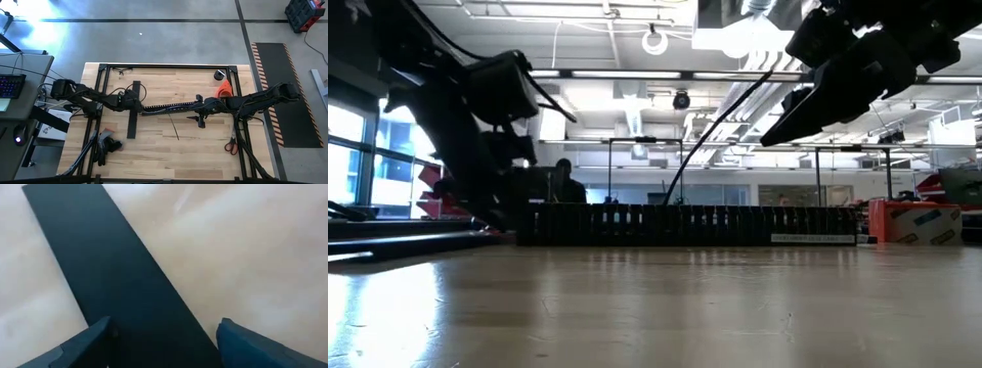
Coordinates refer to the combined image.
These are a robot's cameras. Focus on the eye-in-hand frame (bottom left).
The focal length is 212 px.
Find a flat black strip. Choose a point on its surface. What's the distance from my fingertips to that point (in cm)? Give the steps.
Where the fingertips would meet: pixel (162, 330), depth ≈ 11.0 cm
Flat black strip: pixel (109, 258), depth ≈ 12.0 cm
Ahead = object depth - fingertip depth = 12.0 - 11.0 = 1.0 cm
Right of the fingertips ≈ -2.9 cm
Down from the fingertips ≈ -3.8 cm
Distance = √(ahead² + right² + down²) = √(1.0² + (-2.9)² + (-3.8)²) = 4.9 cm
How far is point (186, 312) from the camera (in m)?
0.11
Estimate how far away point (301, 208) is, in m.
0.12
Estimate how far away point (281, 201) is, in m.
0.13
